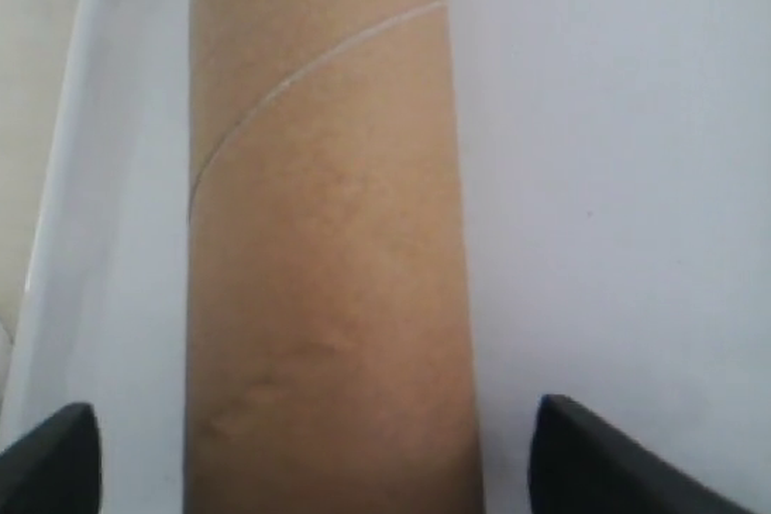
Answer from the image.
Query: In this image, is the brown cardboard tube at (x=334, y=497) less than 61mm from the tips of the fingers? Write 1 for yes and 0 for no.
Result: 1
